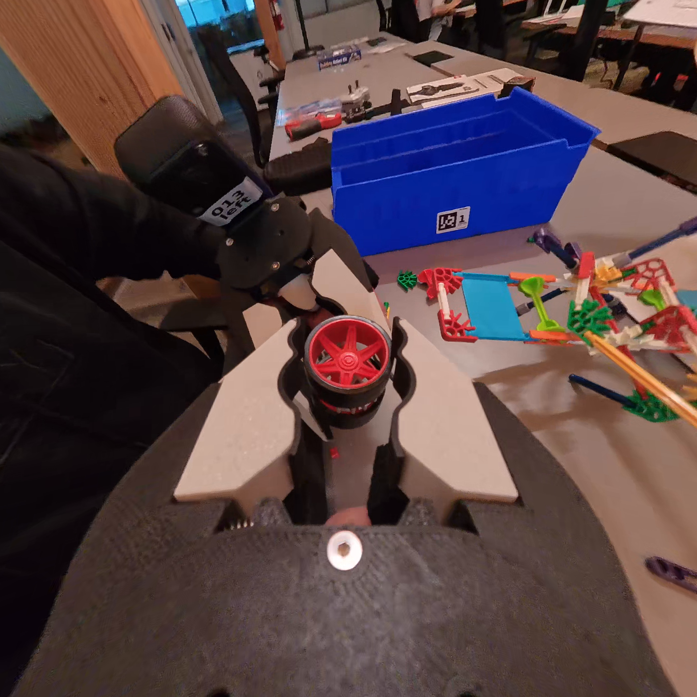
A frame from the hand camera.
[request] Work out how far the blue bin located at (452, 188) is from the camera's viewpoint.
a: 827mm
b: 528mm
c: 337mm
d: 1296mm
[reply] c
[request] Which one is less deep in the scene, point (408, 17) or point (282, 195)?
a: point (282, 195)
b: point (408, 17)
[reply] a
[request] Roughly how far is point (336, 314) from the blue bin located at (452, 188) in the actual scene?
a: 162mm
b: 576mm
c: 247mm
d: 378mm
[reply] c
